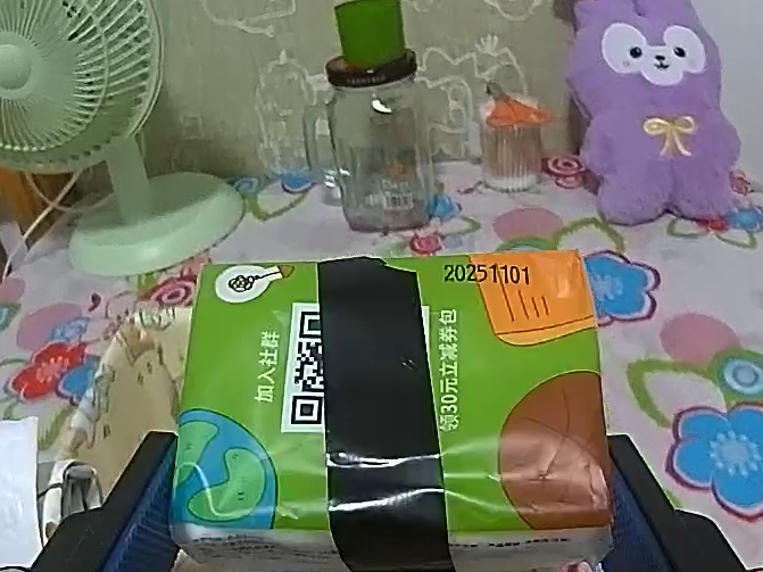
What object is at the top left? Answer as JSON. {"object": "fan"}
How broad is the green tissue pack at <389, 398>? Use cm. 6.8
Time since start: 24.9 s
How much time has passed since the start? 24.9 s have passed since the start.
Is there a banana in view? No, there isn't.
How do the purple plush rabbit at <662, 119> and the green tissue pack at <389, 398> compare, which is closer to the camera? green tissue pack
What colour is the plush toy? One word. Purple
